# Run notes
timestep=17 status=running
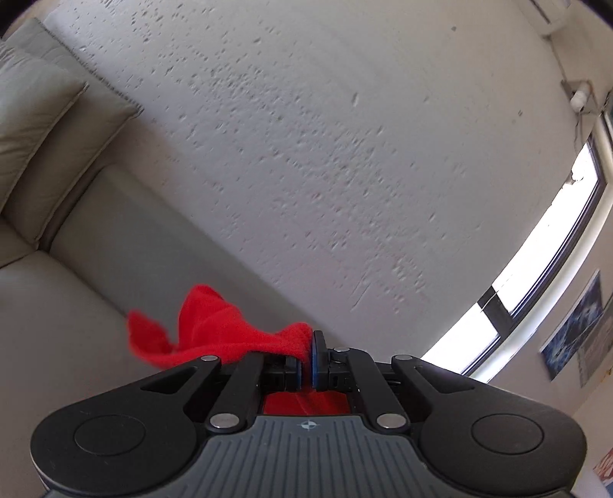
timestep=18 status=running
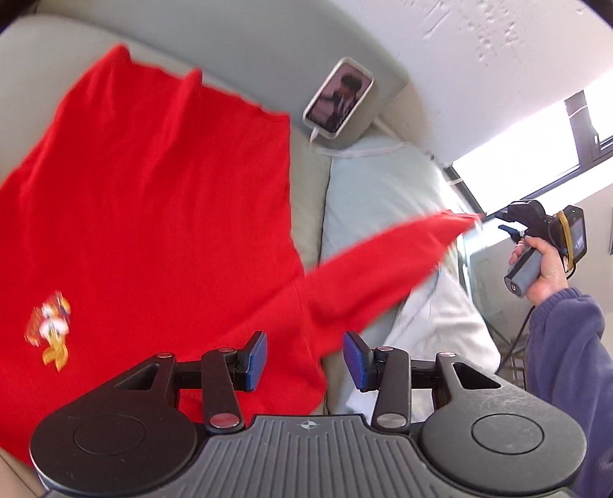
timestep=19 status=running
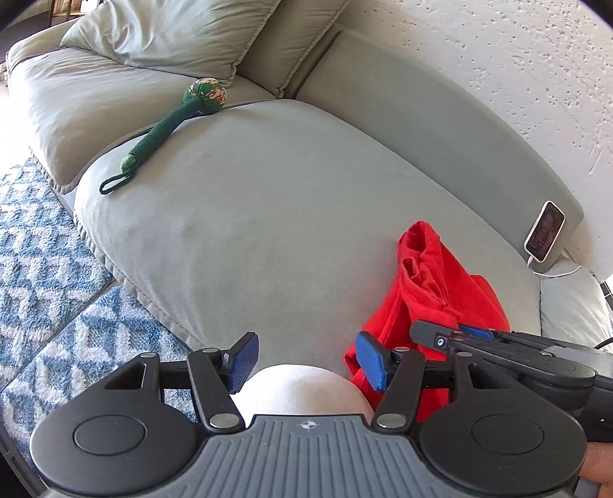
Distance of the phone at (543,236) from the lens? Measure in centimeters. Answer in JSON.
{"answer_cm": 56.2}
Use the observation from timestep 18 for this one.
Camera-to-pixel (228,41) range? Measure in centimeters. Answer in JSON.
{"answer_cm": 37.5}
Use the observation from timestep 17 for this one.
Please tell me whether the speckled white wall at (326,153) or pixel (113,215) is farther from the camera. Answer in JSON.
{"answer": "speckled white wall at (326,153)"}
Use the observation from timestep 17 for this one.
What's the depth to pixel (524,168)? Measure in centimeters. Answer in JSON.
{"answer_cm": 78.4}
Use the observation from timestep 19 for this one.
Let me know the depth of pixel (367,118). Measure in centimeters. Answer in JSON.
{"answer_cm": 65.1}
